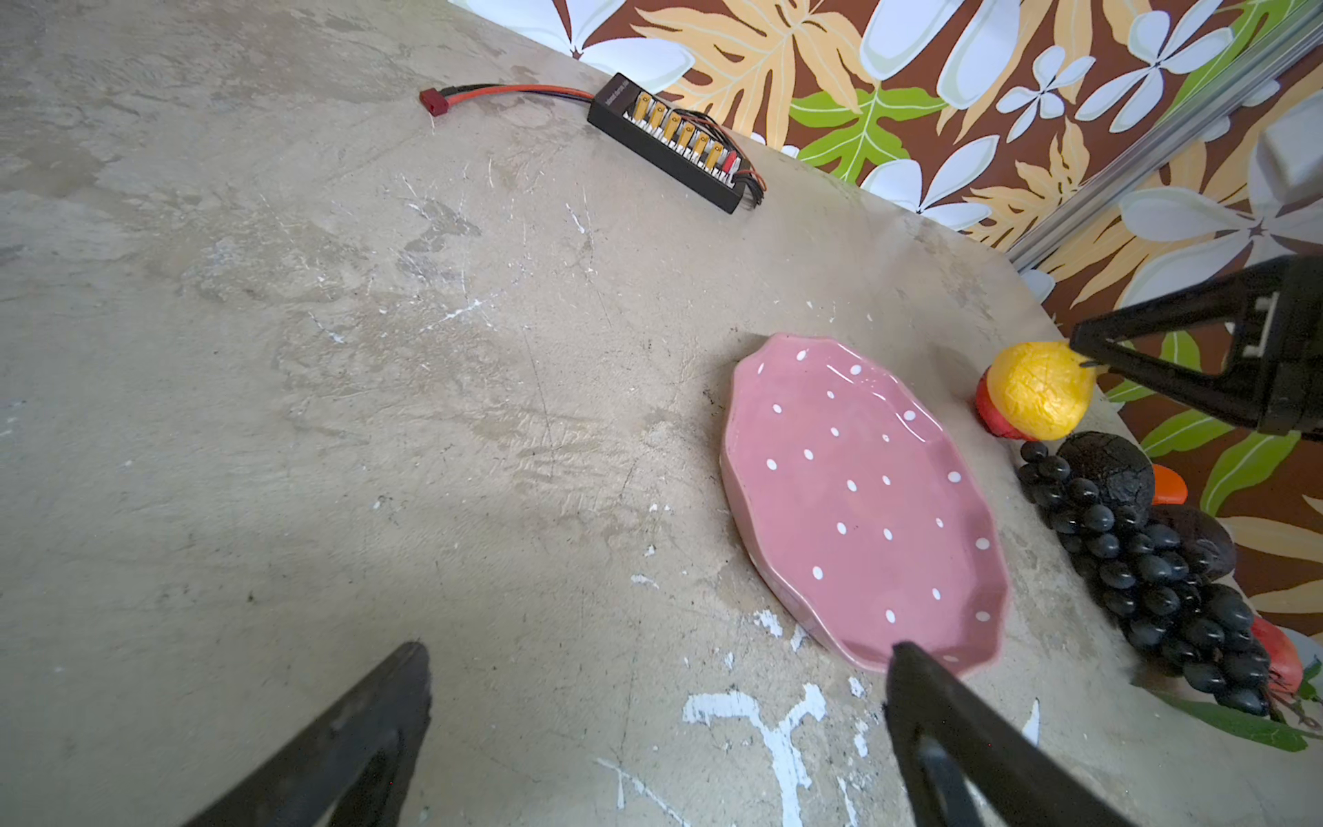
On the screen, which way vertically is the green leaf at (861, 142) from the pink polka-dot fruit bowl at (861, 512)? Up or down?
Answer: up
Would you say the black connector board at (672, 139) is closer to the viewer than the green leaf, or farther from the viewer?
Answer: closer
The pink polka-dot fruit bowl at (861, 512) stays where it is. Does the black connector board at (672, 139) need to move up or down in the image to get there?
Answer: down
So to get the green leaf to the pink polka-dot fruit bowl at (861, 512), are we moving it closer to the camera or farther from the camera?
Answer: closer
